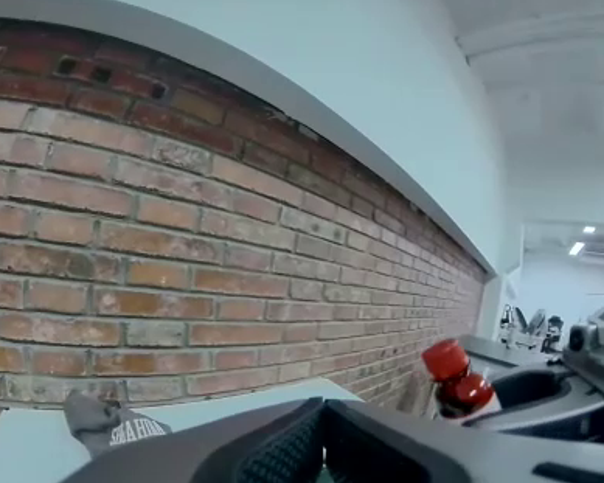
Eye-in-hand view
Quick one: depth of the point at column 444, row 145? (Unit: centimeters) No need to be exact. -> 91 cm
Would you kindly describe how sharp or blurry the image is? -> Somewhat soft and slightly blurry.
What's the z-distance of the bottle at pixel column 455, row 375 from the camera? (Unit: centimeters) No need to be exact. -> 12 cm
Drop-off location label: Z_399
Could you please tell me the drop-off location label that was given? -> The drop-off location label is Z_399.
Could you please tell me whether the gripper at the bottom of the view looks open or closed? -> It looks closed.
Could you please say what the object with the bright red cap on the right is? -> A bottle.
